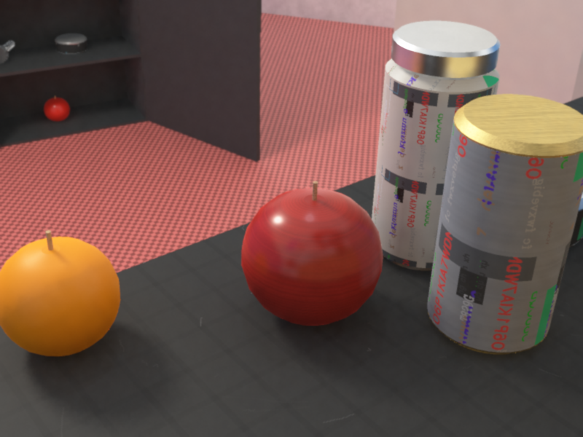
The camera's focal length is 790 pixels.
A straight line from point column 252, row 349 to the jar near column 423, row 129 would be 5.9 inches long.
A straight line from point column 476, row 237 to the can near column 506, row 221 would be 0.7 inches long.
A straight line from point column 322, row 231 to point column 522, row 191 would be 3.8 inches long.
A straight line from point column 425, row 146 to point column 545, row 304 would be 4.1 inches long.
Seen from the camera, the jar near column 423, row 129 lies at a depth of 16.7 inches.
The distance from the camera to point column 425, row 146 is 16.9 inches.
The depth of the can near column 506, row 221 is 14.5 inches.
In camera coordinates, point column 252, row 349 has a depth of 16.2 inches.
